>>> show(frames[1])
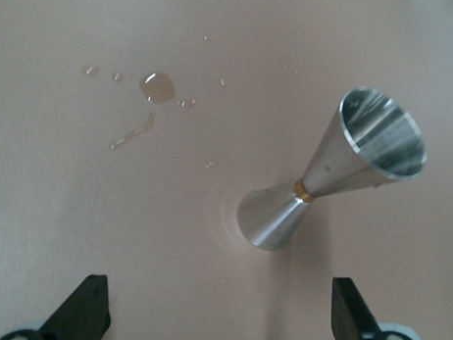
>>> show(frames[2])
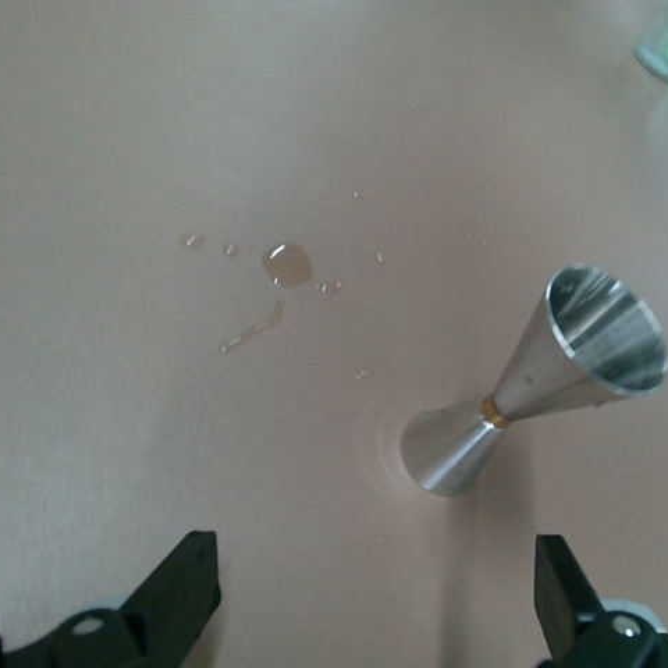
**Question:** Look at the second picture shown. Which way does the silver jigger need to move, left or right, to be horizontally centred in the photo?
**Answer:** left

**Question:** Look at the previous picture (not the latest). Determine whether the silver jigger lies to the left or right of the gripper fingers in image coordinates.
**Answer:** right

